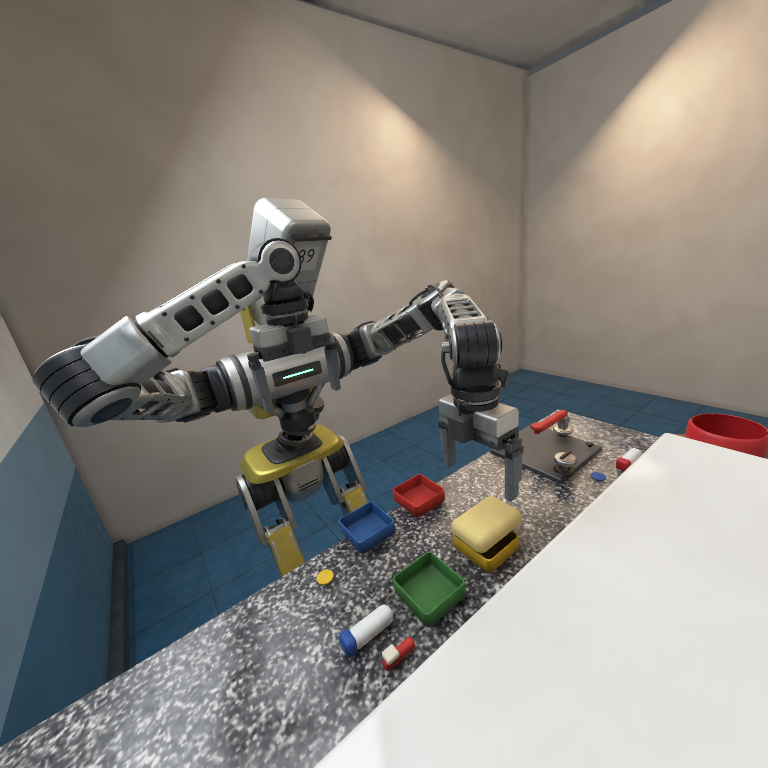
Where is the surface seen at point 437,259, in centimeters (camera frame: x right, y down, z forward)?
(44.0, -102.3, 285.2)

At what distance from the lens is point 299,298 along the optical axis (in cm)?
52.0

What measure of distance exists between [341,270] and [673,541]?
2.281m

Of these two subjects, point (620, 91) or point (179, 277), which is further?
point (620, 91)

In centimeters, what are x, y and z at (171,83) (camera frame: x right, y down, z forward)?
(-101.4, -143.4, 165.6)

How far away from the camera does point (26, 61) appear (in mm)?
1386

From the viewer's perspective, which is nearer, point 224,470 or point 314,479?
point 314,479

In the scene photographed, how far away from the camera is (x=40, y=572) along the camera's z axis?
1.047 m

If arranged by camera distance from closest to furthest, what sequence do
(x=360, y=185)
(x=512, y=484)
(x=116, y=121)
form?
(x=512, y=484), (x=116, y=121), (x=360, y=185)

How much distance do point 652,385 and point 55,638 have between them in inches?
149.23

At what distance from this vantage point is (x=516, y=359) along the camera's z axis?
381.5cm

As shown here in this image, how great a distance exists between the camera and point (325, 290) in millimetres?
2337

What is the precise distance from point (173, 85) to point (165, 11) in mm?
287

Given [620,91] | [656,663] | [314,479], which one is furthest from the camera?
[620,91]

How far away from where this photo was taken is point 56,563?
116.8 cm

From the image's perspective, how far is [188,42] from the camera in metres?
1.661

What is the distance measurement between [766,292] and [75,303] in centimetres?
396.2

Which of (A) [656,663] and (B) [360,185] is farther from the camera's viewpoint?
(B) [360,185]

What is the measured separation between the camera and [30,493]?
3.816 ft

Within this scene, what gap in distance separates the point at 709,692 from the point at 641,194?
3.318m

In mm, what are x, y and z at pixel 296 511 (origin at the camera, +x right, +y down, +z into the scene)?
(-518, 755, 2055)

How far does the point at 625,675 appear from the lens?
0.286 meters

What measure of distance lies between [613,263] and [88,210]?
3505 mm
